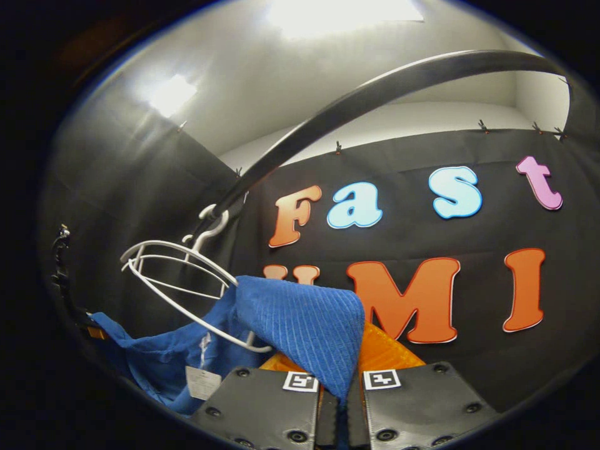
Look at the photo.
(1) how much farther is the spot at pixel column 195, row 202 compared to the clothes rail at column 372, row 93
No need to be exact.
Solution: about 1.02 metres
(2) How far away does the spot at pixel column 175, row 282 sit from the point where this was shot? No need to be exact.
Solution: about 0.74 metres
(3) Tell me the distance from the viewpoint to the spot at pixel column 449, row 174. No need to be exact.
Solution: about 0.60 metres
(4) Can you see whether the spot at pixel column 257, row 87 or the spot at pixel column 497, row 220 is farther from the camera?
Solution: the spot at pixel column 257, row 87
